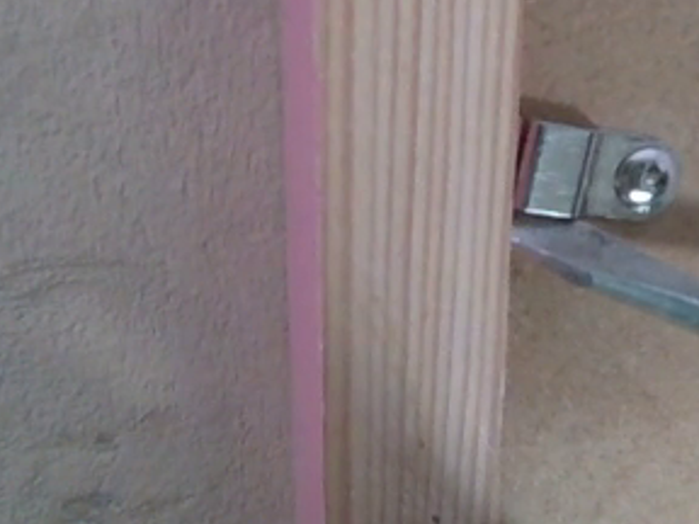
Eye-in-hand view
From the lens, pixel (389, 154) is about 6.9 cm away.
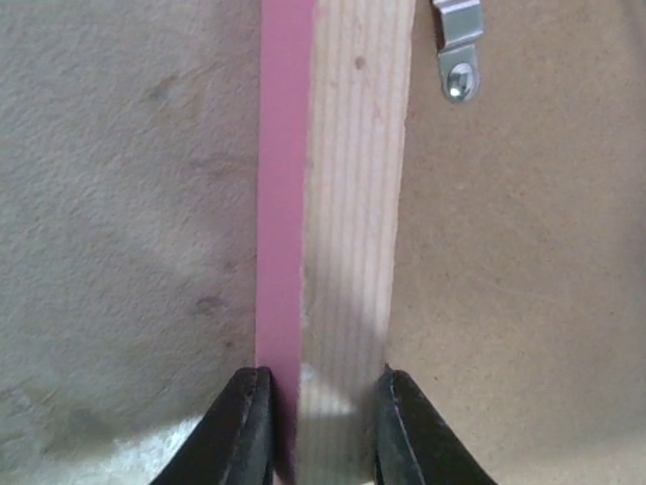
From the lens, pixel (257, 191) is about 9.0 cm away.
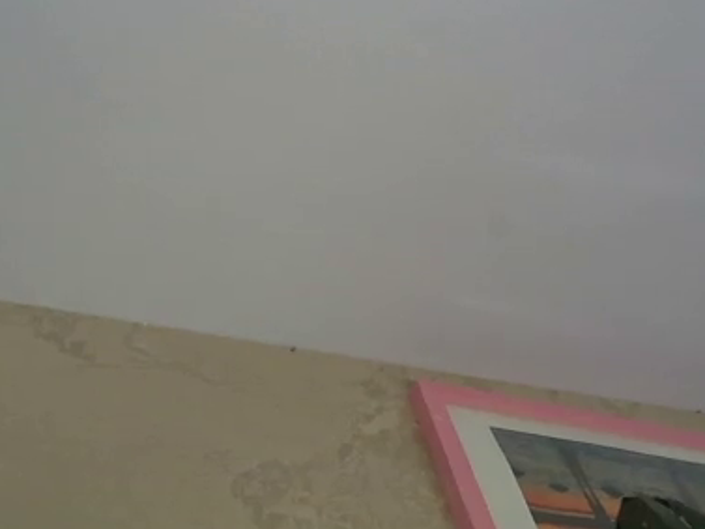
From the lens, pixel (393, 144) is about 59.3 cm away.
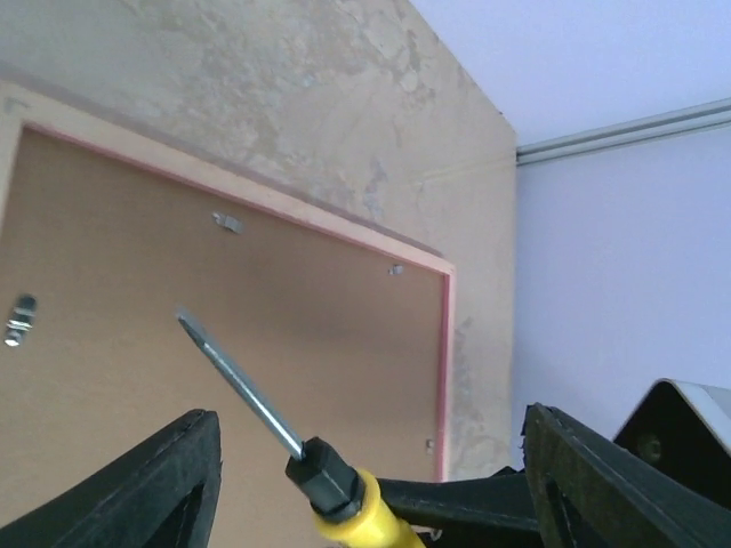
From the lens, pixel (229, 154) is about 31.1 cm away.
